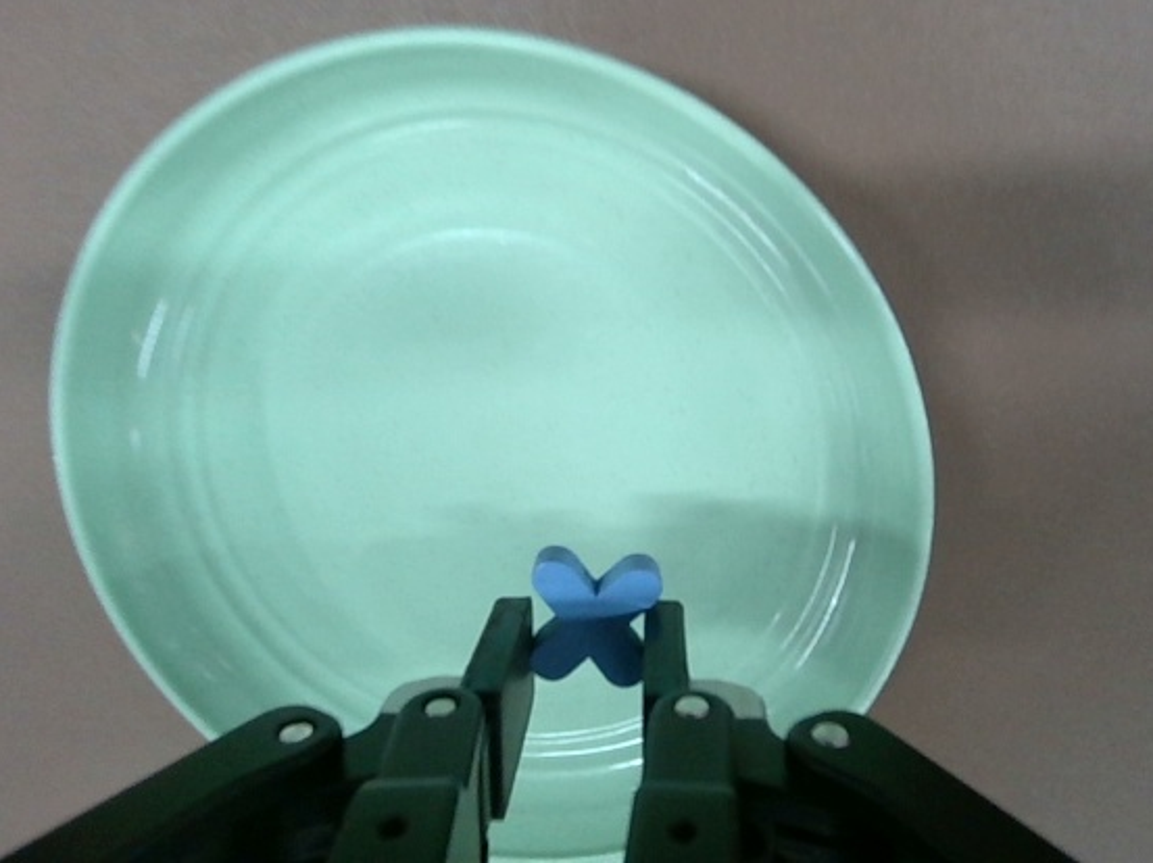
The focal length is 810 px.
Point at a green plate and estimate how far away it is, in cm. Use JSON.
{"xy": [451, 301], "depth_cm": 19.0}
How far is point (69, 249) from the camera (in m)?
0.20
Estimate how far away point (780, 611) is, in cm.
19.7
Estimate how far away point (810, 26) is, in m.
0.17
